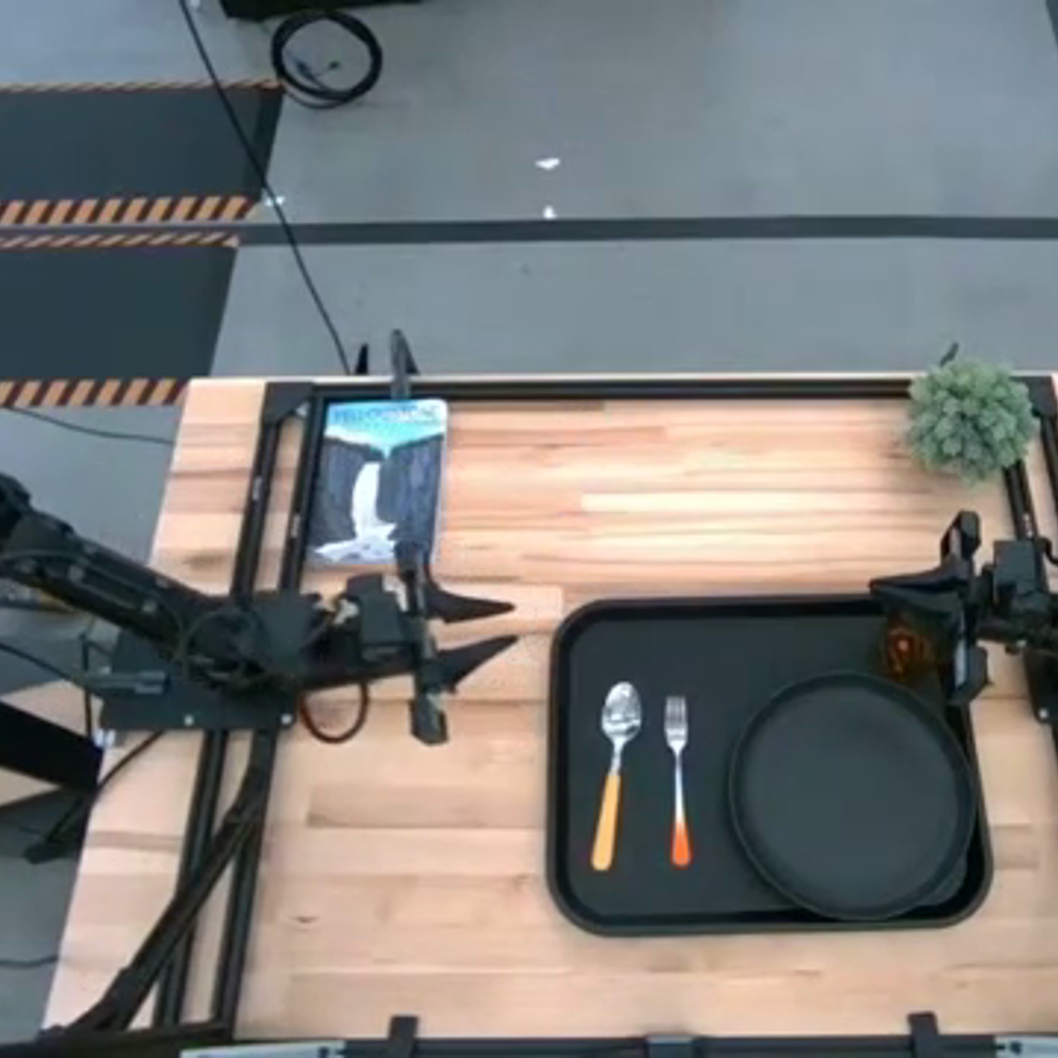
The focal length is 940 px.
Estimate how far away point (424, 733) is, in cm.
78.1
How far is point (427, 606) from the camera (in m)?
0.841
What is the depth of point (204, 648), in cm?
80.0
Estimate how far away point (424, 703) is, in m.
0.788
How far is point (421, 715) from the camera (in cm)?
78.4
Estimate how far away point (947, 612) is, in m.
0.818
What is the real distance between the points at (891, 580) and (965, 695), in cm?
11.8
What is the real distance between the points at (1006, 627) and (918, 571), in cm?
9.0
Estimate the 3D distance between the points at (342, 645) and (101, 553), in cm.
20.2
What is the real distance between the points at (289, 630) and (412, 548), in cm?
13.7
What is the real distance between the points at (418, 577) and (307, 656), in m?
0.126
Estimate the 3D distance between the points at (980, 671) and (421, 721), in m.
0.467
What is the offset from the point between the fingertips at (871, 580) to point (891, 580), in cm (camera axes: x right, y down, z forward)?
1.8, 0.0, -0.1
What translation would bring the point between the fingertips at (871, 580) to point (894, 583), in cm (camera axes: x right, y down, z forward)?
2.2, 0.3, 0.4
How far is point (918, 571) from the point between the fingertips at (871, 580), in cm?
4.3
